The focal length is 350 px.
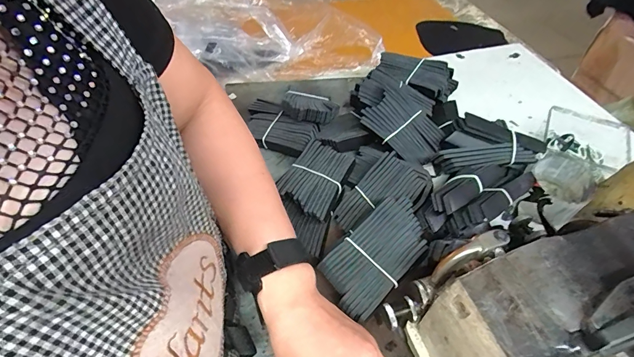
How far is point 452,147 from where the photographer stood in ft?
1.519

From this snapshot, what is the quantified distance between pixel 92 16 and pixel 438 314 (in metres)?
0.311

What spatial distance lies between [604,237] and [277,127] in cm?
37.9

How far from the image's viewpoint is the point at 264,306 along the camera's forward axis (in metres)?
0.278

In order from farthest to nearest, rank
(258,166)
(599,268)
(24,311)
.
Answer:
(258,166) → (599,268) → (24,311)

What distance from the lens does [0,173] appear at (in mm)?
127

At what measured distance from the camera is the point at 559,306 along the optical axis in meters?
0.229

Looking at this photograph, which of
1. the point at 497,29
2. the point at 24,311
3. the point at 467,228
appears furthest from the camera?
the point at 497,29

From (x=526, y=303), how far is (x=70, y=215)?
0.867ft

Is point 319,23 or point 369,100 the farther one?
point 319,23

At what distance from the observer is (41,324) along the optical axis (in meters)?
0.128

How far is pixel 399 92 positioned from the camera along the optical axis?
494 mm

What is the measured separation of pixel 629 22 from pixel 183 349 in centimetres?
190.8

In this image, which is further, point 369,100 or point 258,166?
point 369,100

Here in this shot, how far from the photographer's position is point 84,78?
0.515 ft

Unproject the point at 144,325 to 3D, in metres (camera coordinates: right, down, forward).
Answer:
(-0.084, 0.072, 0.172)

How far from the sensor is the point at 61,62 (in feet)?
0.495

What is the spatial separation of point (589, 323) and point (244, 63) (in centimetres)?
58.1

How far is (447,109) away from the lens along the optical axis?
20.59 inches

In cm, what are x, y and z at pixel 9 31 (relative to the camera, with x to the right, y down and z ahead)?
(-12.2, -5.8, 14.0)

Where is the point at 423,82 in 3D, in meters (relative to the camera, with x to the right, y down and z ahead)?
(0.162, -0.145, 0.535)

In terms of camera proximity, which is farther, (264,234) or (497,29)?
(497,29)

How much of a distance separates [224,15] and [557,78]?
61.3 centimetres
